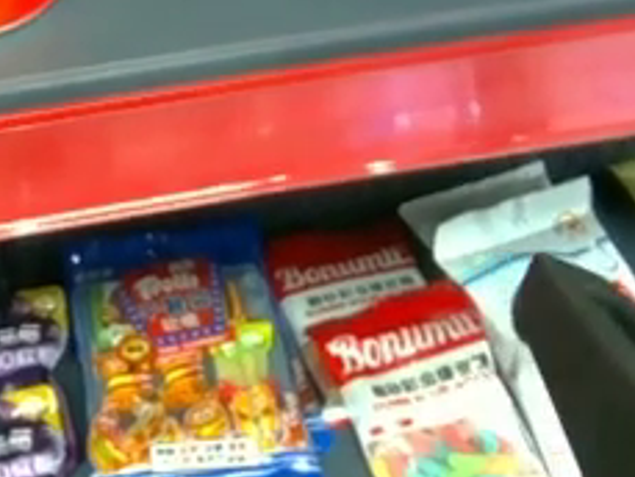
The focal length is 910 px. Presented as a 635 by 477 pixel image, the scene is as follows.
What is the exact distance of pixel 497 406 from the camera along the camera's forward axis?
0.690 m

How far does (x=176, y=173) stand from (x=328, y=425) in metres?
0.412

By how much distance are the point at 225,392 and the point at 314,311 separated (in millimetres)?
107

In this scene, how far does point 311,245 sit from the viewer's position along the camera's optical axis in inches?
31.19

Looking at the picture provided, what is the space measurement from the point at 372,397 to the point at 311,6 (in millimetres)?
404

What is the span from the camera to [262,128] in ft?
1.001

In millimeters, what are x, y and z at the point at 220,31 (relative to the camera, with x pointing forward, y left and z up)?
(307, 33, 68)

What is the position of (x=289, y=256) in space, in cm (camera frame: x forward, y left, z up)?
(78.5, 2.6, -1.7)

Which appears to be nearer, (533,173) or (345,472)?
(345,472)

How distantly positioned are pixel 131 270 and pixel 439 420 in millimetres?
259

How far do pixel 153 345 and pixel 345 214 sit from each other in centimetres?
22.8

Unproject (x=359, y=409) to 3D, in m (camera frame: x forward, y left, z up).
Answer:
(0.672, -0.028, -0.125)

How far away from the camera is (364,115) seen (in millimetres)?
315

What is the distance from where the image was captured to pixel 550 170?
87.6cm

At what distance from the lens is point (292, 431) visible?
648 mm

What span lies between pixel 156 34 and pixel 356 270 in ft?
1.552

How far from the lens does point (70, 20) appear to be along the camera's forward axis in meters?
0.308

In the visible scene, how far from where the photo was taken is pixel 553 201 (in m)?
0.793

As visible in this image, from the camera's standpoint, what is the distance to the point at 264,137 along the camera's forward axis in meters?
0.307
